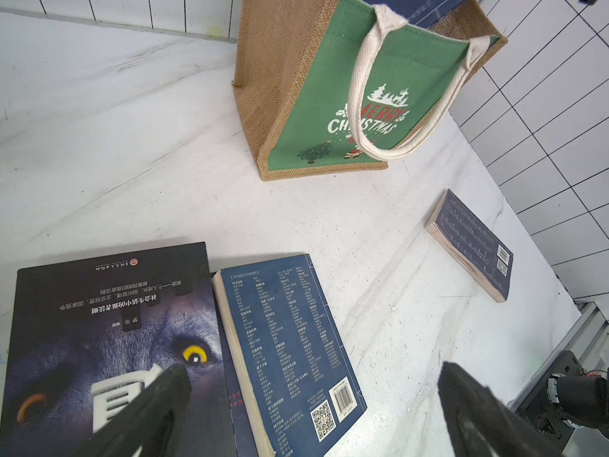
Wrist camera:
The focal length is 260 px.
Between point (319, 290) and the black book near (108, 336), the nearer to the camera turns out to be the black book near (108, 336).
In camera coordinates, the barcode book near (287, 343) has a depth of 25.8cm.
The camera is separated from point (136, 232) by 28.4cm.
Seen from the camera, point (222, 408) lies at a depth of 21.0cm.
